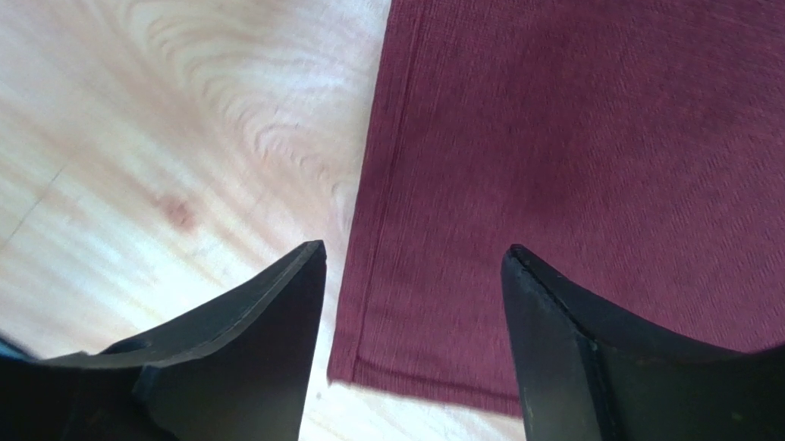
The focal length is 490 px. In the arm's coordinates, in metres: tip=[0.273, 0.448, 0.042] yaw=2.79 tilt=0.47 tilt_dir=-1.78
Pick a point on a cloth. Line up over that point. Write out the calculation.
Cloth: at (639, 107)
Where the gripper would land: (415, 217)
Error right in the image ≈ 0.068 m
Error up in the image ≈ 0.040 m
Image right, in the arm's axes = (cos(yaw), sin(yaw)) = (cos(2.79), sin(2.79)) = (-0.939, 0.344)
Image up, in the arm's axes = (-sin(yaw), cos(yaw)) = (-0.344, -0.939)
Move = error right * image right + error up * image up = 0.068 * (-0.939, 0.344) + 0.040 * (-0.344, -0.939) = (-0.078, -0.014) m
Goal = tip + move = (0.273, 0.448) + (-0.078, -0.014) = (0.195, 0.434) m
Distance to move = sqrt((-0.078)^2 + (-0.014)^2) = 0.079 m
Lined up already (within 0.02 m)? 0.079 >= 0.02, so no
